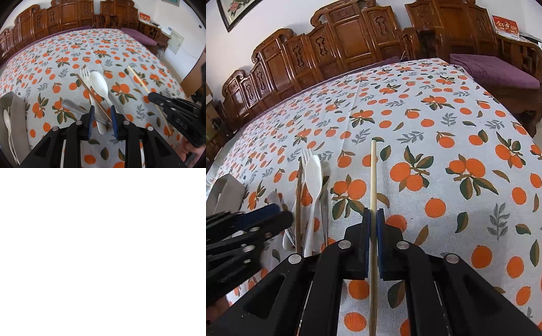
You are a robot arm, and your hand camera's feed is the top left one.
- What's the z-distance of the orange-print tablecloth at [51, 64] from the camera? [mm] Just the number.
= 220
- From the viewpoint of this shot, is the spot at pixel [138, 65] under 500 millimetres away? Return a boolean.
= true
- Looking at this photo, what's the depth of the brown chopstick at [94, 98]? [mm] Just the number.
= 164
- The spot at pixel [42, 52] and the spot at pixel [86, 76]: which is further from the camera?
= spot at pixel [42, 52]
